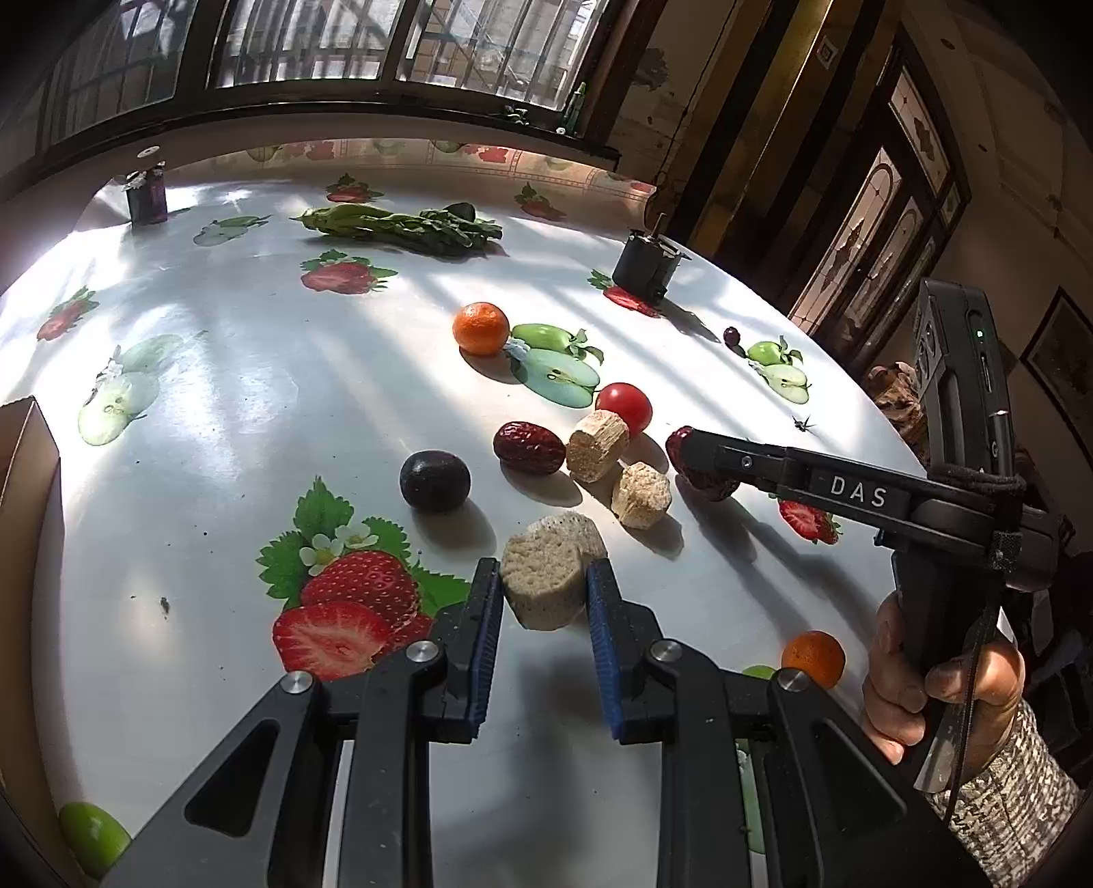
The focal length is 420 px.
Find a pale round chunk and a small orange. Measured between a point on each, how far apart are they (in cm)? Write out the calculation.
Pale round chunk: pixel (643, 494), depth ≈ 18.4 cm
Small orange: pixel (813, 651), depth ≈ 14.3 cm
Gap in the image plane ≈ 10.1 cm
Depth gap = 18.4 − 14.3 = 4.1 cm
Distance = √(gap in the image plane² + depth gap²) = √(10.1² + 4.1²) = 10.9 cm
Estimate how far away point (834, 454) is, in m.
0.32
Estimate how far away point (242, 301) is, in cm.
21.6
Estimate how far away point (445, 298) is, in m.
0.28
